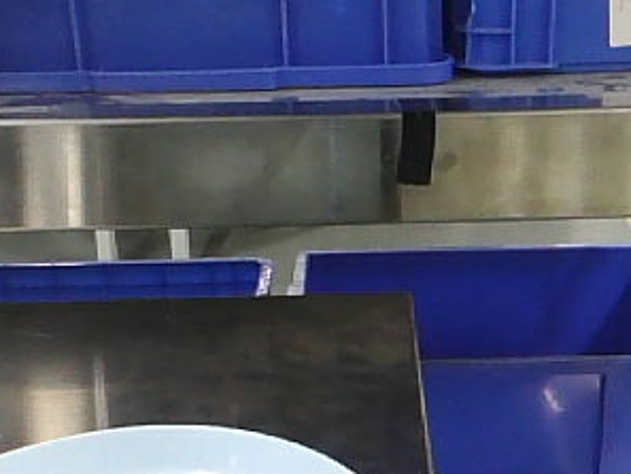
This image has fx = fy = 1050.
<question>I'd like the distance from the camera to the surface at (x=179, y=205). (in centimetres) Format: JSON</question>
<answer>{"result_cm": 55.3}</answer>
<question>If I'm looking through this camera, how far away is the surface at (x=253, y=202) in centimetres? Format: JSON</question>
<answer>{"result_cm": 55.0}</answer>
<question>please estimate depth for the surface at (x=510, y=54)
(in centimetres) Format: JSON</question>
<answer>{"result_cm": 70.4}</answer>
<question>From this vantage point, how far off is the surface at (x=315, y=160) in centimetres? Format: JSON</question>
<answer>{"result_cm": 54.2}</answer>
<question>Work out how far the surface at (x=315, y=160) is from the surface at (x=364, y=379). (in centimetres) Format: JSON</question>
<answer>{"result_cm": 12.8}</answer>
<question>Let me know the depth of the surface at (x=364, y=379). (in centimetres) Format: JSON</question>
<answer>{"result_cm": 46.9}</answer>
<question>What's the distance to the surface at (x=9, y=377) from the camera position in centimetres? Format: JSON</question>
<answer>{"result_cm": 49.3}</answer>
